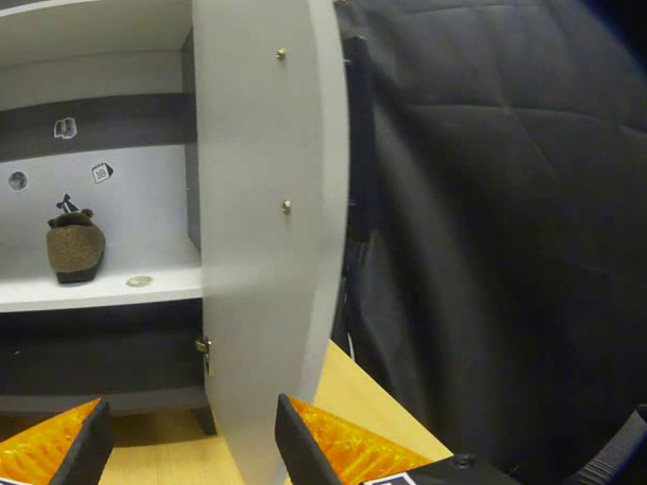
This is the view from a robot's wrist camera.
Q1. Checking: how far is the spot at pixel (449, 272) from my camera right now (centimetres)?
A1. approx. 79.1 cm

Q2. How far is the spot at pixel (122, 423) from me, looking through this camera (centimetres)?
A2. approx. 40.2 cm

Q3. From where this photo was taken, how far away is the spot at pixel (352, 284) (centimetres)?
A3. approx. 105.5 cm

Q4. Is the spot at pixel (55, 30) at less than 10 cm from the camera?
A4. no

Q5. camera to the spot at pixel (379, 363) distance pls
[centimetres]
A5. approx. 93.2 cm

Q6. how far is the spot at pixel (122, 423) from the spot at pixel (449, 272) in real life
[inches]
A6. approx. 30.4 in

